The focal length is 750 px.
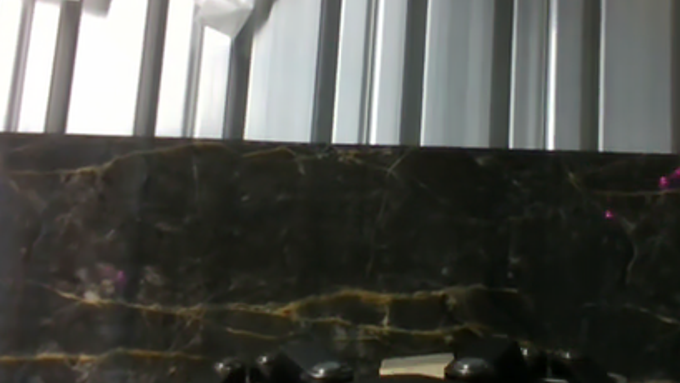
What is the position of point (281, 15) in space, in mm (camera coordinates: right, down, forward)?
(-27, -81, 348)

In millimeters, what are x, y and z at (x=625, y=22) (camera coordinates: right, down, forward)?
(130, -77, 329)

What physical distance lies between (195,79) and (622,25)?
0.647 feet

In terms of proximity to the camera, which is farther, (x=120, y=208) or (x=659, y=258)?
(x=120, y=208)

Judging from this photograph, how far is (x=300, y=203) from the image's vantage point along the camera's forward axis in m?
0.34

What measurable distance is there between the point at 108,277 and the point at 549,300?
0.19 metres

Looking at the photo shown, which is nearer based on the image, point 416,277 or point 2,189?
point 416,277

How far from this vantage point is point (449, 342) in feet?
1.06

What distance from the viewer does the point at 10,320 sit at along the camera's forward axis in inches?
13.63

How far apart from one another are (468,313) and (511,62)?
11.4 centimetres

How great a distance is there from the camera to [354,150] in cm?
33.7

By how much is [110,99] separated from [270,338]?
13.0 centimetres

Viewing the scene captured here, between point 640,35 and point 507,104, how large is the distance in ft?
0.23

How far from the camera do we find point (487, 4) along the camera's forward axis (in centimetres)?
33.7

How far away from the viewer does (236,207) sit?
34.0 centimetres

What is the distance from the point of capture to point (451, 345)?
1.061 feet

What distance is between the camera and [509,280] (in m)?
0.32

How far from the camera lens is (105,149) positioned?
0.35 meters

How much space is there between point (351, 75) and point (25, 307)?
174 mm

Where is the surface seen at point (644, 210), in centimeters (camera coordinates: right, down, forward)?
(13.3, 0.9, 31.9)

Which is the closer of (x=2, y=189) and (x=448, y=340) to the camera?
(x=448, y=340)
